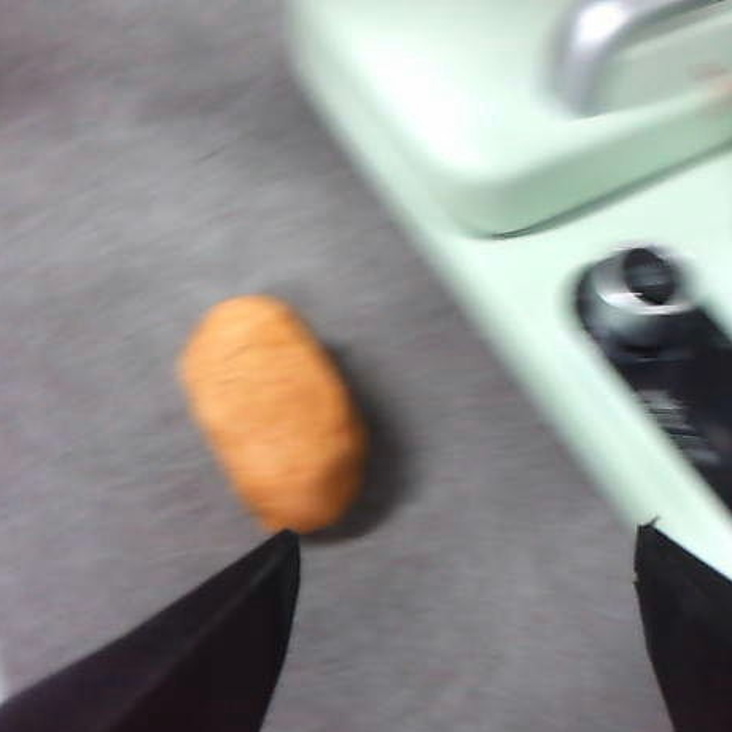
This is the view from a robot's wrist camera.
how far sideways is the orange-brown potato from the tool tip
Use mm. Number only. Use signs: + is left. 68
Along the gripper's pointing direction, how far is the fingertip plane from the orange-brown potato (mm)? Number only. 124
